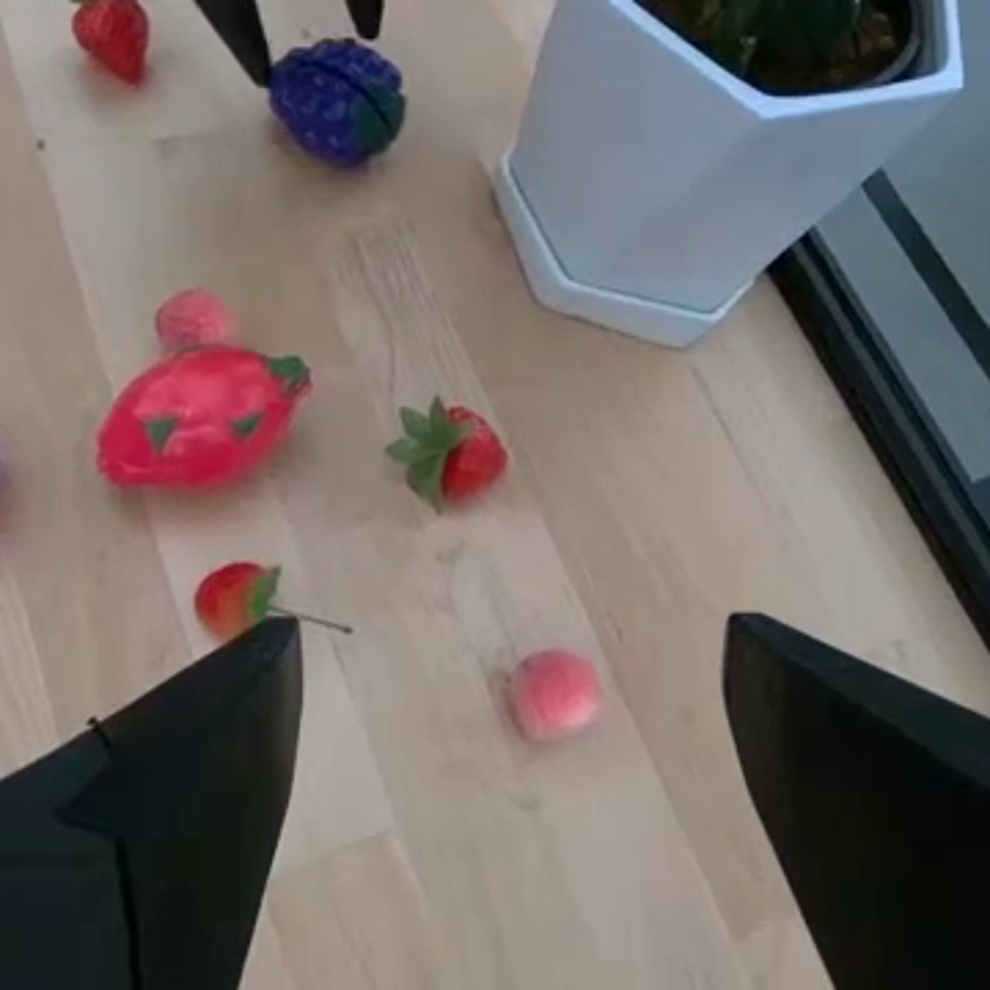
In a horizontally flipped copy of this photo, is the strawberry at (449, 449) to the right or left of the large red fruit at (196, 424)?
Left.
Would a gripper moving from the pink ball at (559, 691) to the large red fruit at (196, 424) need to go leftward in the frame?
Yes.
